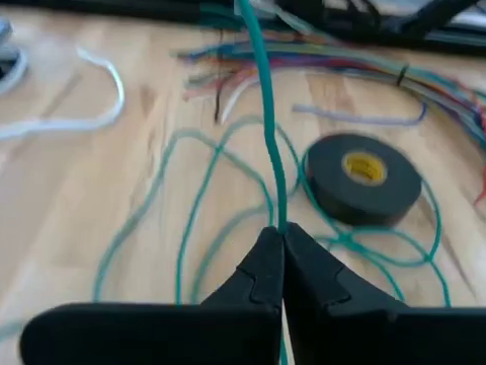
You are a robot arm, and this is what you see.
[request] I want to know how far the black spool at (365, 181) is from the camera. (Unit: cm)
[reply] The depth is 21.0 cm.
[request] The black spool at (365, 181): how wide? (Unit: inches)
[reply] Approximately 3.0 in.
